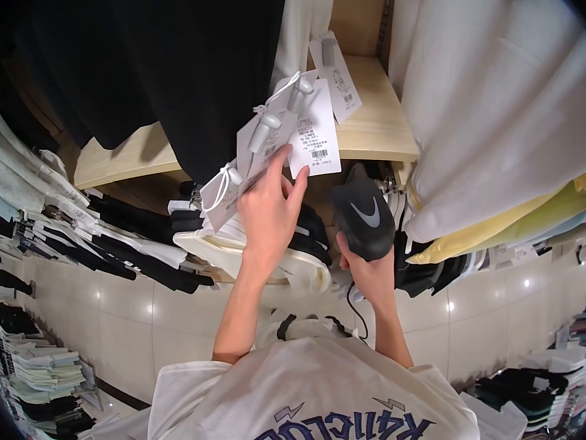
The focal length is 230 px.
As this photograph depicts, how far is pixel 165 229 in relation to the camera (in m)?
0.719

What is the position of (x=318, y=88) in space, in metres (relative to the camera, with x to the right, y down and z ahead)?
(0.031, -0.167, 0.250)

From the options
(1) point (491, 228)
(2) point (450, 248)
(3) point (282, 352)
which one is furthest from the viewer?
(3) point (282, 352)

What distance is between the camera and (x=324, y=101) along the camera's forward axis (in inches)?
10.30

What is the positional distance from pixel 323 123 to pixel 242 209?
0.518 ft

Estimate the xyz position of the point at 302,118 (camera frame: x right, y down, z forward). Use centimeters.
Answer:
(1.2, -13.7, 28.1)

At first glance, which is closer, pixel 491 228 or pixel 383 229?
pixel 491 228

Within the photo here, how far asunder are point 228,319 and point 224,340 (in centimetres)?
4.7

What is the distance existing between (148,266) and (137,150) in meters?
0.519

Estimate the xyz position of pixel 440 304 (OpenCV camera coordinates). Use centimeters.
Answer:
(109.9, 62.5, 132.3)

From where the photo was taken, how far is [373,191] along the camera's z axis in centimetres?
27.2

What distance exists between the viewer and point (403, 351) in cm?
32.8

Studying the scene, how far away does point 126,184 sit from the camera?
1053 mm

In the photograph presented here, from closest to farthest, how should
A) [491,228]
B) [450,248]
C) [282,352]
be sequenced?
1. [491,228]
2. [450,248]
3. [282,352]

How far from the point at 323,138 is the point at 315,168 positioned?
0.158 ft

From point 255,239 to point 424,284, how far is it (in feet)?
2.589

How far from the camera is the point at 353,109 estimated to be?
1.083 ft

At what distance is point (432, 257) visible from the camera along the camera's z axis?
10.94 inches

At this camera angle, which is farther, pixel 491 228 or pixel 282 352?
pixel 282 352

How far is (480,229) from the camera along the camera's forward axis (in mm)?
163

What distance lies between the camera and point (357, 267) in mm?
290

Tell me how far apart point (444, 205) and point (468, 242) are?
0.169 ft
